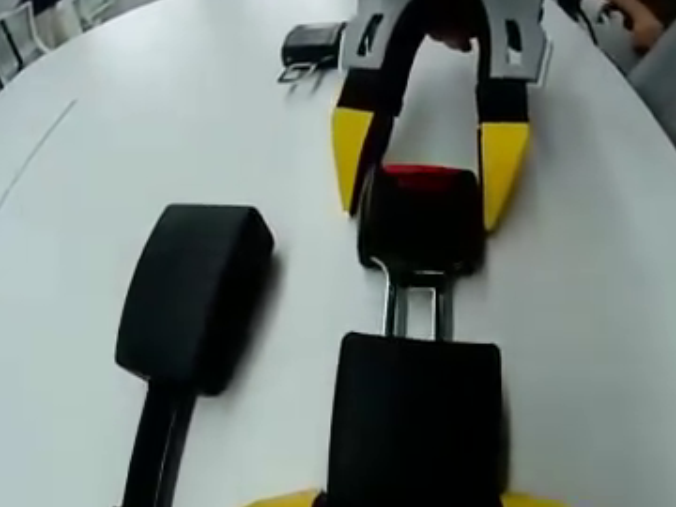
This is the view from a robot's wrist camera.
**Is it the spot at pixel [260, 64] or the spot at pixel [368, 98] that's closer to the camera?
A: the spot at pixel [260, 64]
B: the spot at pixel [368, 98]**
B

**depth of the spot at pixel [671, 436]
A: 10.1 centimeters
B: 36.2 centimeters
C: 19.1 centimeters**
A

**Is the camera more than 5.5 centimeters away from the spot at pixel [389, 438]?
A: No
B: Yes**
B

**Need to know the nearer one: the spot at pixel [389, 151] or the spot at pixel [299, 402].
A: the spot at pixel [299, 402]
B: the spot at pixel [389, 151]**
A

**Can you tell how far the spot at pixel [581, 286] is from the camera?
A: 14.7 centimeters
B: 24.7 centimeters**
A

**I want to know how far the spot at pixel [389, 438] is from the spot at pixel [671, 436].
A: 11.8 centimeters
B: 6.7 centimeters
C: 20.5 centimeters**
A

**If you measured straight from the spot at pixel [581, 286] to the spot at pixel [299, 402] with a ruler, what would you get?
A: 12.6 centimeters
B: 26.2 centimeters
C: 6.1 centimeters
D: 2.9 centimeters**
A

